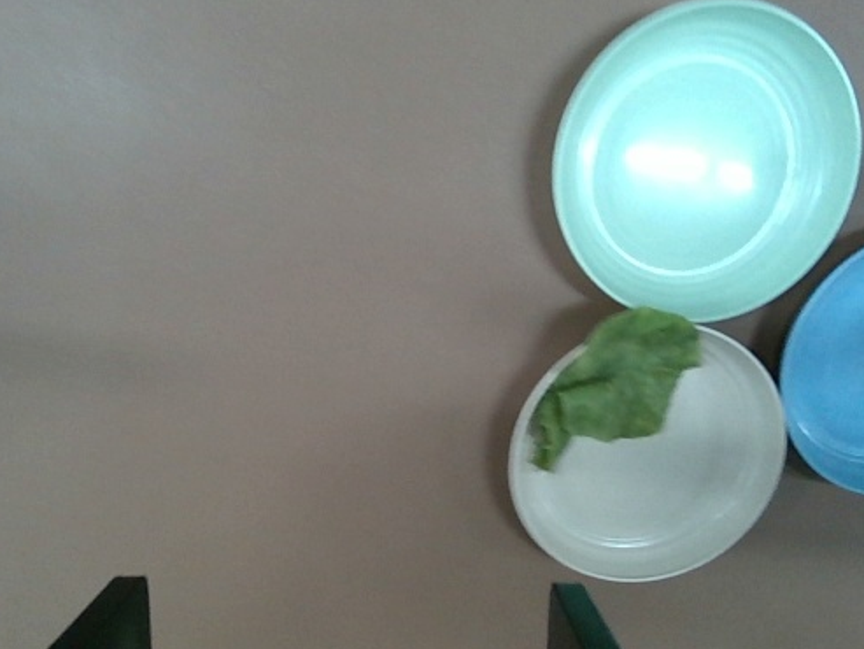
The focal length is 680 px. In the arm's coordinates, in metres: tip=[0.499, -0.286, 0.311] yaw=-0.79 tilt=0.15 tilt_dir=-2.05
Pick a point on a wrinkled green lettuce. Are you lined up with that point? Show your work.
Wrinkled green lettuce: pixel (610, 395)
Where the gripper would land: (356, 344)
Error right in the image ≈ 0.173 m
Error up in the image ≈ -0.037 m
Image right, in the arm's axes = (cos(yaw), sin(yaw)) = (cos(-0.79), sin(-0.79)) = (0.704, -0.710)
Image up, in the arm's axes = (-sin(yaw), cos(yaw)) = (0.710, 0.704)
Move = error right × image right + error up × image up = 0.173 × (0.704, -0.710) + (-0.037) × (0.710, 0.704) = (0.096, -0.149) m
Target = tip + move = (0.499, -0.286) + (0.096, -0.149) = (0.595, -0.435) m
Length of the move = √(0.096² + (-0.149)²) = 0.177 m
Lined up (within 0.02 m)? 0.177 ≥ 0.02, so no
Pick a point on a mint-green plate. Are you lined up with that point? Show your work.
Mint-green plate: pixel (708, 148)
Where the gripper would land: (356, 344)
Error right in the image ≈ 0.236 m
Error up in the image ≈ 0.126 m
Image right, in the arm's axes = (cos(yaw), sin(yaw)) = (cos(-0.79), sin(-0.79)) = (0.704, -0.710)
Image up, in the arm's axes = (-sin(yaw), cos(yaw)) = (0.710, 0.704)
Move = error right × image right + error up × image up = 0.236 × (0.704, -0.710) + 0.126 × (0.710, 0.704) = (0.256, -0.079) m
Target = tip + move = (0.499, -0.286) + (0.256, -0.079) = (0.755, -0.365) m
Length of the move = √(0.256² + (-0.079)²) = 0.268 m
Lined up (within 0.02 m)? 0.268 ≥ 0.02, so no
